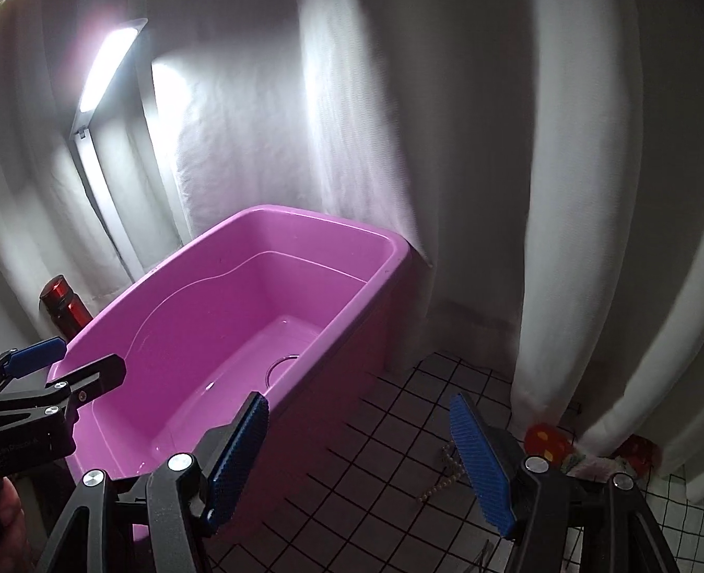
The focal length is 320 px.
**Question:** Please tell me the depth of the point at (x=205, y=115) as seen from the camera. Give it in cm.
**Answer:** 33.1

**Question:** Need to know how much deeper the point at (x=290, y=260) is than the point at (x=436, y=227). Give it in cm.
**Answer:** 13.7

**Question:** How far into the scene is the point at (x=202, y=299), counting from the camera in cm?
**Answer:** 39.3

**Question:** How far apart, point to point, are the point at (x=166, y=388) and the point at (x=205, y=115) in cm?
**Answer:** 35.4

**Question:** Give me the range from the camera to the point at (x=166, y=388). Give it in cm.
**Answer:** 36.2

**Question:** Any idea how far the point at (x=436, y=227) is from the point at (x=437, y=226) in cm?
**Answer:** 0.2

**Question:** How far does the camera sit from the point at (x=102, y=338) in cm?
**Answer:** 27.8

